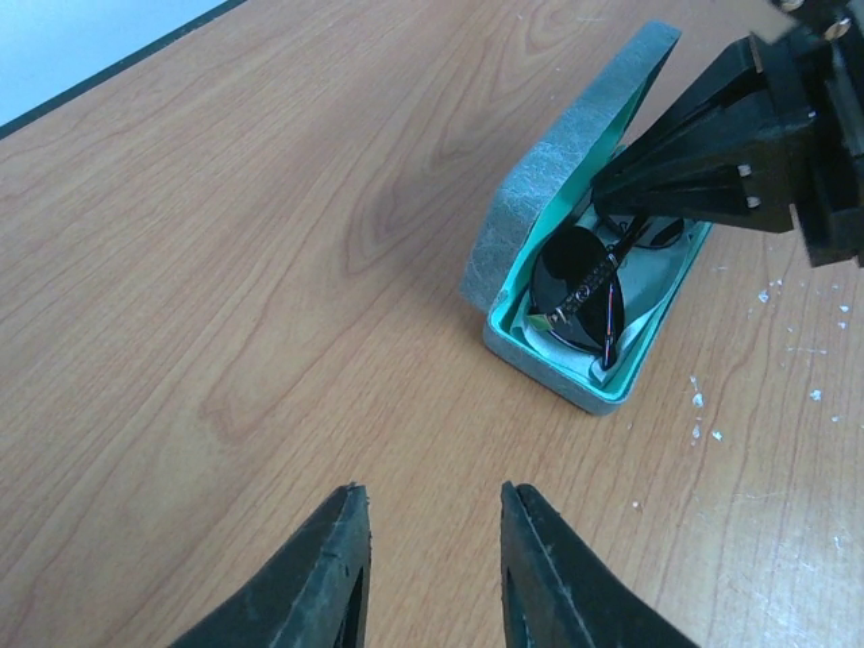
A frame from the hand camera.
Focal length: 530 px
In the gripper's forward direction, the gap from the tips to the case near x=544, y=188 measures 0.10 metres.
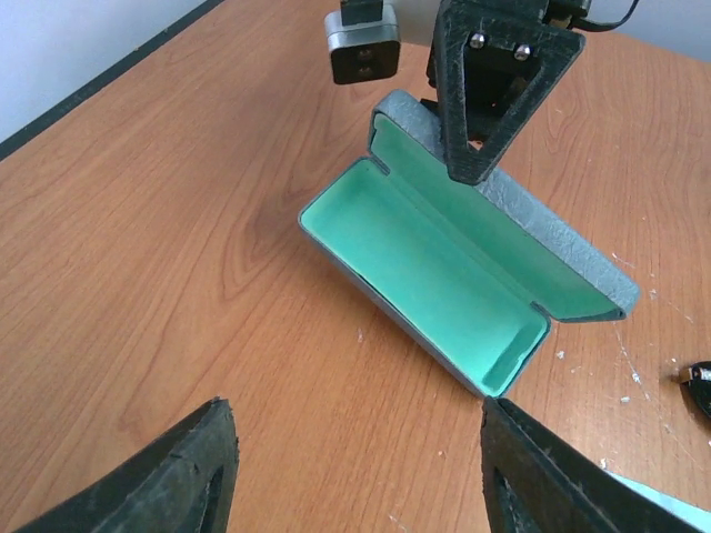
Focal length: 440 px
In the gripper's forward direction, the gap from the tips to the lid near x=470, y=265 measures 0.18 metres.
